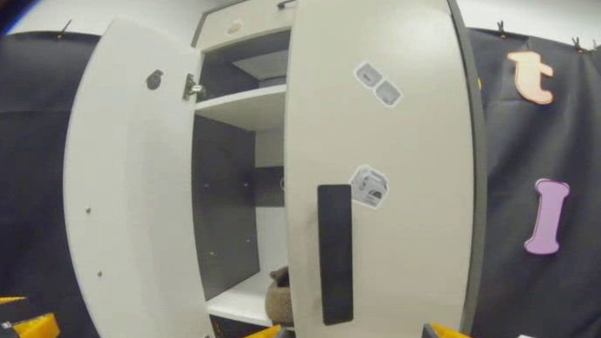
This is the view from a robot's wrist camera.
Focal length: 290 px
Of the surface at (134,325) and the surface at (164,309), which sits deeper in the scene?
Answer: It's the surface at (164,309).
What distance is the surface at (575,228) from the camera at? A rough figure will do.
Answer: I'd say 23 inches.
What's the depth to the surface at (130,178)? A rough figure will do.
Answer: I'd estimate 15 inches.
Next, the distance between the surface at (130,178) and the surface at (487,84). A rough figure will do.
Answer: About 45 inches apart.
